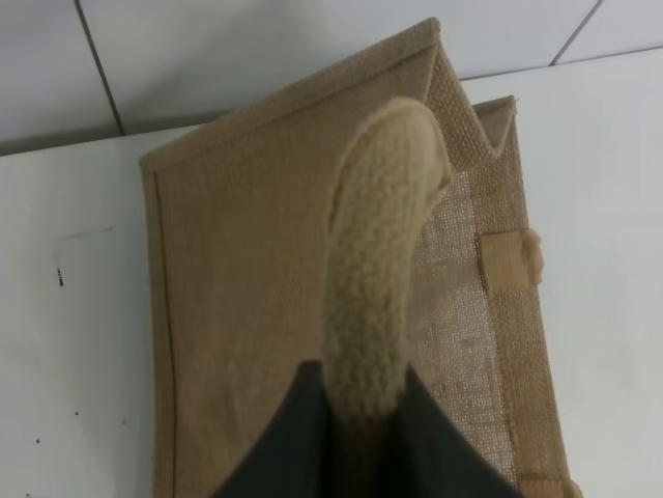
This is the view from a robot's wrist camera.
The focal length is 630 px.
viewer distance to the spot at (294, 115): 377 mm
viewer distance to the spot at (184, 440): 443 mm
viewer distance to the spot at (620, 171): 588 mm
viewer distance to the spot at (315, 199): 367 mm
viewer distance to the spot at (148, 128): 546 mm
viewer distance to the spot at (632, 43): 605 mm
the spot at (183, 164) depth (from camera): 447 mm
